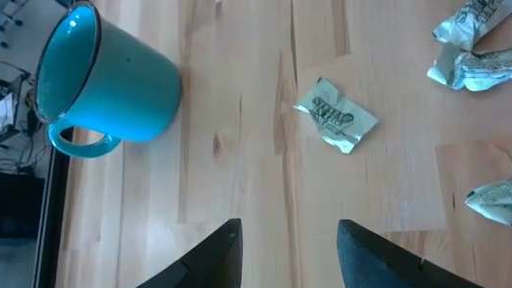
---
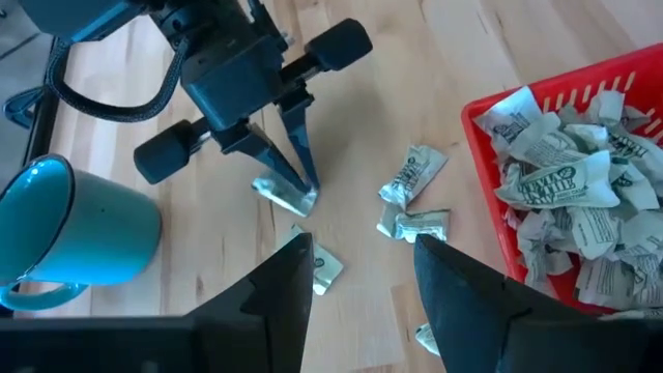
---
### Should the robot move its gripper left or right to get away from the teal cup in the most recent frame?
right

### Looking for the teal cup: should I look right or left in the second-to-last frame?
left

